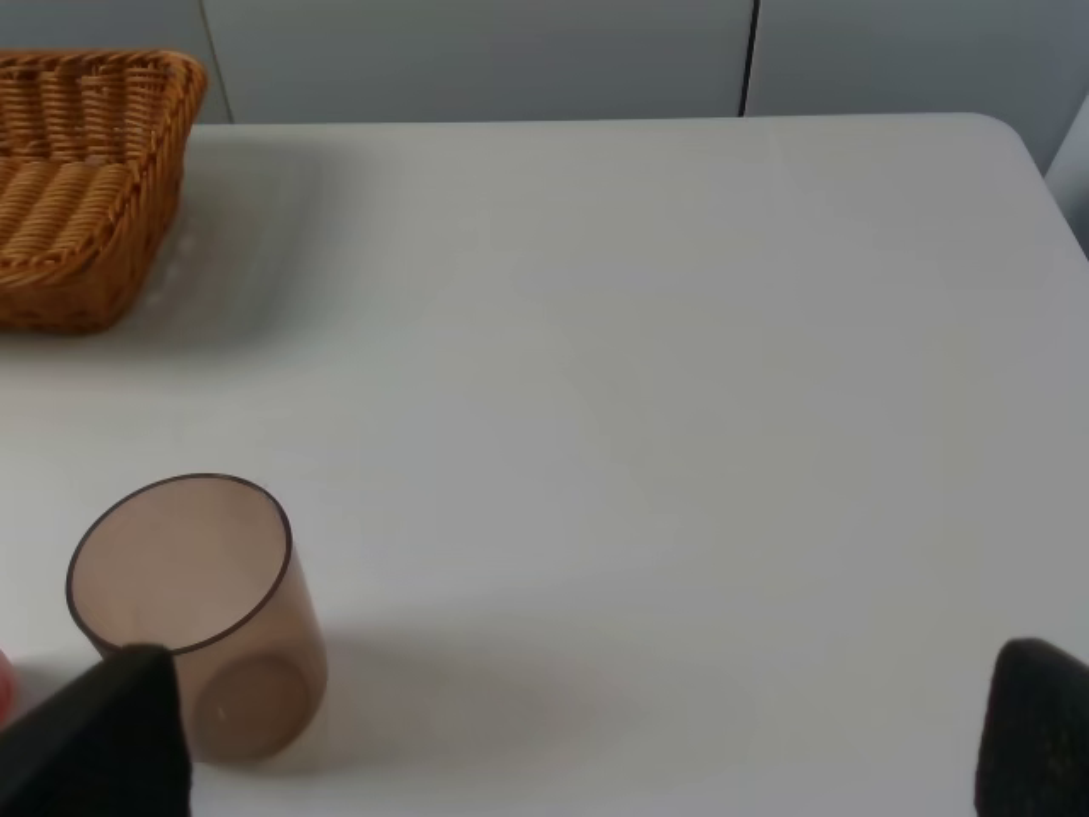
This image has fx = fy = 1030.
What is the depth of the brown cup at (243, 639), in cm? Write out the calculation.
Actual size ≈ 10.6 cm
Opposite edges: (119, 501), (313, 716)
Apparent size = √((313 - 119)² + (716 - 501)²) = 290 px
Depth = focal length × actual size / apparent size = 1030 × 10.6 / 290 = 37.6 cm
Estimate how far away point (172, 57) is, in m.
0.58
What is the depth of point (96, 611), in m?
0.33
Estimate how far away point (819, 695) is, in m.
0.40
